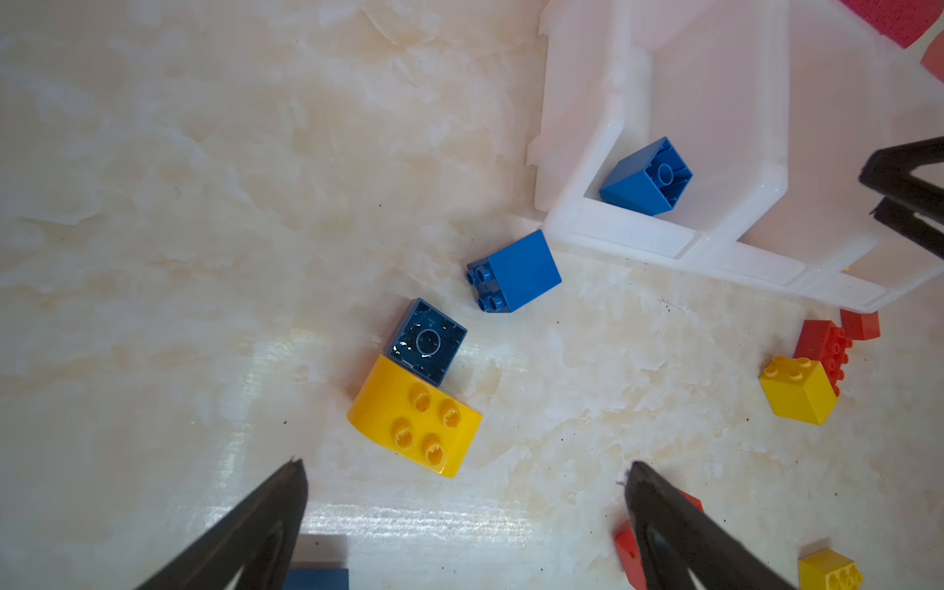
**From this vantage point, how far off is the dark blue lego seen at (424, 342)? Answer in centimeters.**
17.8 cm

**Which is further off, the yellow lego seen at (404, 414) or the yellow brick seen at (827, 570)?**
The yellow brick

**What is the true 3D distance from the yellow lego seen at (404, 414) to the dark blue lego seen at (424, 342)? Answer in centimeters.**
3.8 cm

